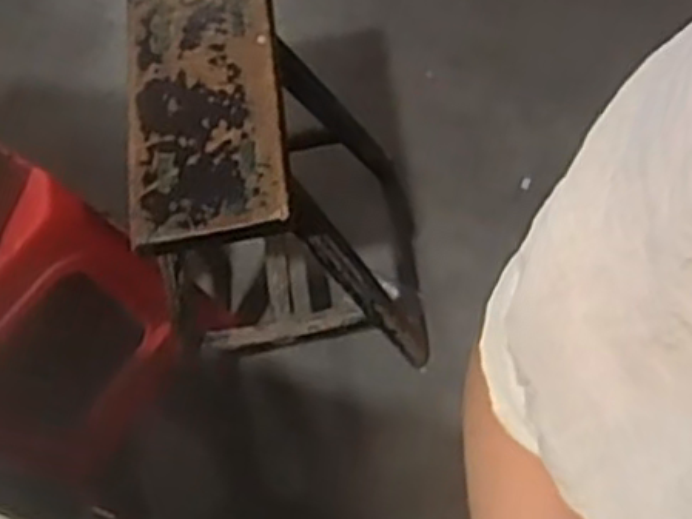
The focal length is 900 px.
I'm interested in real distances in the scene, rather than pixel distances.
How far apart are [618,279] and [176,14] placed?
3.028ft

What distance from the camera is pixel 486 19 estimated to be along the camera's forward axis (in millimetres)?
1679

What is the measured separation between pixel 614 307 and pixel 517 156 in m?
1.296

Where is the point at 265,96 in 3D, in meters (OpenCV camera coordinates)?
(-0.090, -0.186, 1.032)

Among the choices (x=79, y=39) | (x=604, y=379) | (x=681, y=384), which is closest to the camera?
(x=681, y=384)

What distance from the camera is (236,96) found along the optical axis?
41.31 inches

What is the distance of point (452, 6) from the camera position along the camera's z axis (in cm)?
168.6

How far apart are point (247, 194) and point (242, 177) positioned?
0.88 inches

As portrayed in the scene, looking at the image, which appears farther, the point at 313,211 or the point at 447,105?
the point at 447,105

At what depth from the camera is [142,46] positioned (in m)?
1.103

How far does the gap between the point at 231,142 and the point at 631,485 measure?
0.761m

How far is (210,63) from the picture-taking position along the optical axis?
3.528ft

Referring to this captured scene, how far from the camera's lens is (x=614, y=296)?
297mm

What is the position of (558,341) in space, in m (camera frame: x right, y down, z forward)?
(0.078, 0.030, 0.327)

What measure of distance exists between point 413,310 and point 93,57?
832mm

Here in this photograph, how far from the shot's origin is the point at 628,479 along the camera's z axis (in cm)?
32.5

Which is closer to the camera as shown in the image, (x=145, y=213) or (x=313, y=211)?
(x=145, y=213)

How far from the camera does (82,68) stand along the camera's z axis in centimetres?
180.8

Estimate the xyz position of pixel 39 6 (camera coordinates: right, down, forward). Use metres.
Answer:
(-0.622, -0.518, 1.893)

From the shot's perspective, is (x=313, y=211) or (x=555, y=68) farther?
(x=555, y=68)

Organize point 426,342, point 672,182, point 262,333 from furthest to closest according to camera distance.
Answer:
point 426,342
point 262,333
point 672,182

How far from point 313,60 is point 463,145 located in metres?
0.338

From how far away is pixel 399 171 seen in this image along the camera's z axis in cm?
155.4
